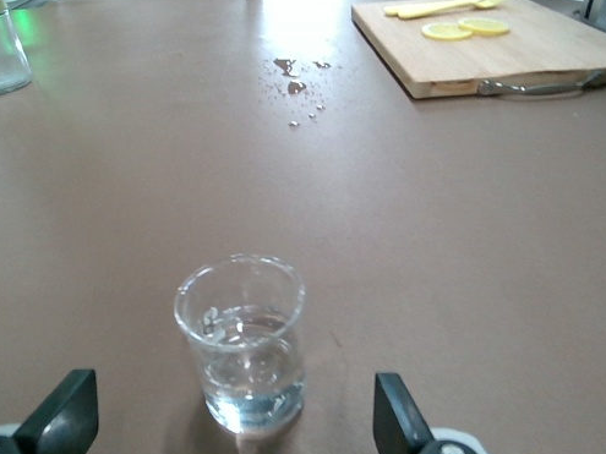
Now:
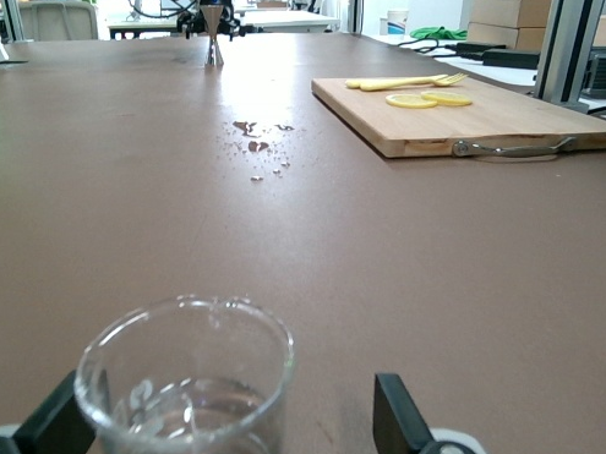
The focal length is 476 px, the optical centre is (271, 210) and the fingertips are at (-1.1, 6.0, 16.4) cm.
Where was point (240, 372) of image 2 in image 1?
[273, 302]
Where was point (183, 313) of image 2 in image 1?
[234, 266]
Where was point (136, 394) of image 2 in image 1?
[207, 316]
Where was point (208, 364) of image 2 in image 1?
[252, 296]
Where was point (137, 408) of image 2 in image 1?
[208, 324]
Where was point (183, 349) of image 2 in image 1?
[235, 287]
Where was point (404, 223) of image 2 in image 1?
[420, 168]
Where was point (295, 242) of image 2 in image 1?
[324, 188]
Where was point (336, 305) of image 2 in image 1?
[352, 244]
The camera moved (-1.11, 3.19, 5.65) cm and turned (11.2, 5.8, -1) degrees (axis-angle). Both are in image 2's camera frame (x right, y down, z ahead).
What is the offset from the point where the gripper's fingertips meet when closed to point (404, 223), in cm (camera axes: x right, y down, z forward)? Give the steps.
Match in image 1: (420, 168)
Lens distortion: small
Without the rotation = (420, 168) rotated by (-11.2, -5.8, 1) degrees = (369, 263)
Parallax in y = 263 - 223 = 40 px
Pixels from centre = 263 - 210 = 53 px
Depth = (focal length × move down - pixels from centre × move ahead) / parallax = (476 × 3.19 - 53 × 5.65) / 40 = (1518.44 - 299.45) / 40 = 1218.99 / 40 = 30.5 cm
Right of the camera = (x - centre x) × depth / focal length = (404 - 271) × 30.5 / 476 = 8.5 cm
Down from the camera = (y - centre y) × depth / focal length = (223 - 210) × 30.5 / 476 = 0.8 cm
From the fingertips = (right, down, depth) - fingertips = (8.5, 0.8, 30.5) - (-1.1, 6.0, 16.4) = (9.6, -5.2, 14.1) cm
Would the fingertips close on that exact spot? no
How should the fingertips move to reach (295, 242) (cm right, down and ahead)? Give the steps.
Match in image 1: (324, 188)
Lens distortion: small
Without the rotation = (324, 188) rotated by (-11.2, -5.8, 1) degrees = (275, 282)
Parallax in y = 282 - 242 = 40 px
Pixels from centre = 282 - 210 = 72 px
Depth = (focal length × move down - pixels from centre × move ahead) / parallax = (476 × 3.19 - 72 × 5.65) / 40 = (1518.44 - 406.8) / 40 = 1111.64 / 40 = 27.8 cm
Right of the camera = (x - centre x) × depth / focal length = (295 - 271) × 27.8 / 476 = 1.4 cm
Down from the camera = (y - centre y) × depth / focal length = (242 - 210) × 27.8 / 476 = 1.9 cm
From the fingertips = (right, down, depth) - fingertips = (1.4, 1.9, 27.8) - (-1.1, 6.0, 16.4) = (2.5, -4.1, 11.4) cm
Would the fingertips close on that exact spot? no
